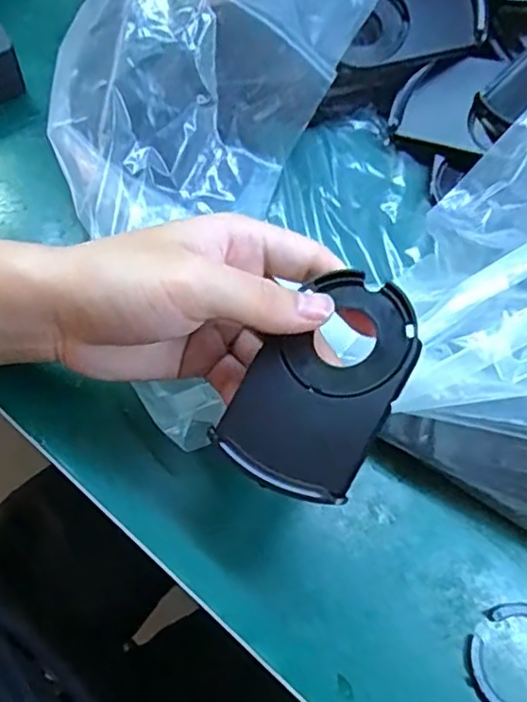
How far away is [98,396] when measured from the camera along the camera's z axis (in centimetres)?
31.7

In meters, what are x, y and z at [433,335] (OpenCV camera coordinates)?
(0.071, -0.004, 0.290)

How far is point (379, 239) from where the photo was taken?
0.380 meters

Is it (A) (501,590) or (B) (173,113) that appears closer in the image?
(A) (501,590)

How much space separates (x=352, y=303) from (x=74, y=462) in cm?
15.4

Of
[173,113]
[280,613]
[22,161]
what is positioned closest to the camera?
[280,613]

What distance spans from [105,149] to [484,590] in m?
0.289

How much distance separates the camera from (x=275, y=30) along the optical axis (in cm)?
34.3

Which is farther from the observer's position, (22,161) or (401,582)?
(22,161)

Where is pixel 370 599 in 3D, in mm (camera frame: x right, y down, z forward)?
(48, 117, 293)

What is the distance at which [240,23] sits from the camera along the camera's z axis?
34.1 cm

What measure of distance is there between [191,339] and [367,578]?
5.51 inches

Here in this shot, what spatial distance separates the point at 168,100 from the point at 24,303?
15.1 cm

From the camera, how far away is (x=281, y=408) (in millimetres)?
256

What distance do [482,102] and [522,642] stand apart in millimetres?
281

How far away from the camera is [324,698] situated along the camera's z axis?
0.893ft

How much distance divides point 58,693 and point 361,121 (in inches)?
18.94

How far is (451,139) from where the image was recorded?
0.393 m

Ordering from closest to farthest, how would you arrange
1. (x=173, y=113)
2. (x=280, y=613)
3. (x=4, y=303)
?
(x=4, y=303) < (x=280, y=613) < (x=173, y=113)

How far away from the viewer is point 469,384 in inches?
10.97

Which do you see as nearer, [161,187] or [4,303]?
[4,303]

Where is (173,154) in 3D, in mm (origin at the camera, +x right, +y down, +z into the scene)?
(-51, -102, 344)

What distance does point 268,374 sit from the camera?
26.1 centimetres
